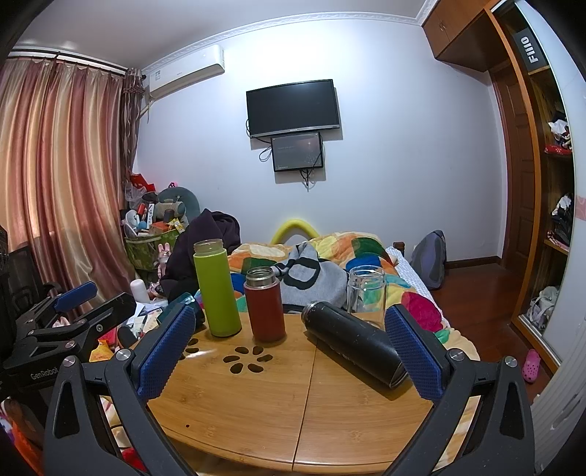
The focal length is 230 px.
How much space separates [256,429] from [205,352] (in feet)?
0.617

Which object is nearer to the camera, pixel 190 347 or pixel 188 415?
pixel 188 415

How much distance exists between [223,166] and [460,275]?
240.9cm

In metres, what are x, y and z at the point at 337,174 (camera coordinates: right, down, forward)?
(0.400, -0.558, 1.744)

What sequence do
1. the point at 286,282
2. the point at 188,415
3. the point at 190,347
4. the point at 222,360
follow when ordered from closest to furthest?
the point at 188,415
the point at 222,360
the point at 190,347
the point at 286,282

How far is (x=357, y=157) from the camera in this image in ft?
5.497

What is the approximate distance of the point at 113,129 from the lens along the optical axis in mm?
1507

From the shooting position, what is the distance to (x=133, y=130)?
1753 mm

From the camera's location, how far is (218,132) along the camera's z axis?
1.788m

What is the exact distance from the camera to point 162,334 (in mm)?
80

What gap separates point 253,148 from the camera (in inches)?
70.47

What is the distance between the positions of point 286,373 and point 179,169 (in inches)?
84.66

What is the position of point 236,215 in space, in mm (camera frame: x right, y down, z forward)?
(-461, -244, 1985)

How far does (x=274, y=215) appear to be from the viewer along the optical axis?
1930mm

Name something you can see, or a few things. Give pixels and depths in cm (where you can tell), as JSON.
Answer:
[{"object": "black flask", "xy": [351, 344], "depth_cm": 27.7}, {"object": "glass jar", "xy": [366, 294]}, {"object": "red cup", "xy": [264, 305], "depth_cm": 35.8}, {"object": "taller green cup", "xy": [216, 289], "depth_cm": 37.8}, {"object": "bed", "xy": [367, 252], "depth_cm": 94.5}, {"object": "TV", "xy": [293, 108], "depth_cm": 158.4}]

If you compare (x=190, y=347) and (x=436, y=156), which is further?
(x=436, y=156)

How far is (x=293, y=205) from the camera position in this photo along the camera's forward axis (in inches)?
73.95

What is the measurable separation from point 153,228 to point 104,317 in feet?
6.221
